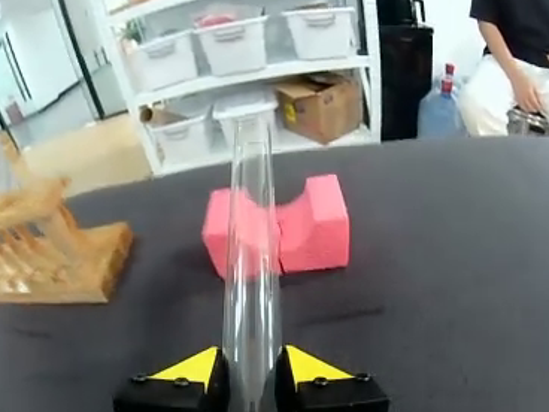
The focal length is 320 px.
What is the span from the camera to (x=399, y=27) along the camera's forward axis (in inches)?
50.47

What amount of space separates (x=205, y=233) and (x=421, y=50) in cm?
164.0

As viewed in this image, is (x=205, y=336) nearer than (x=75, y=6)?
Yes

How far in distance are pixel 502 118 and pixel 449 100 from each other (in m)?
0.52

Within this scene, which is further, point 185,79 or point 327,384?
point 185,79

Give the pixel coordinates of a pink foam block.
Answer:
(278, 229)

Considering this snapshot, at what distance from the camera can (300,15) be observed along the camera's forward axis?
1118 millimetres

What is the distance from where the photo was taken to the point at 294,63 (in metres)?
1.27

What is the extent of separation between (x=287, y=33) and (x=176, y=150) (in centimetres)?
79.9

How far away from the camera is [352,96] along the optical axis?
1472 mm

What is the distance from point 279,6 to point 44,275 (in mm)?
1751

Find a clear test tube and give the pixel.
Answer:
[246,338]

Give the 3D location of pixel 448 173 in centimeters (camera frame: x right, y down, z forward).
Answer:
(15.4, -3.1, 24.9)

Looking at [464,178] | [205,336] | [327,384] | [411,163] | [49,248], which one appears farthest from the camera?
[411,163]

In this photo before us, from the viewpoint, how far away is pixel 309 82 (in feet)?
4.84

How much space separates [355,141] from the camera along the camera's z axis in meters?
1.54

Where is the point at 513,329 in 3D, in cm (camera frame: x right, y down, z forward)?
(13.8, 6.6, 13.1)

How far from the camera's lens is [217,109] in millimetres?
1466

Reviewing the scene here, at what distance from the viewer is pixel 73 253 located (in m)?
0.18
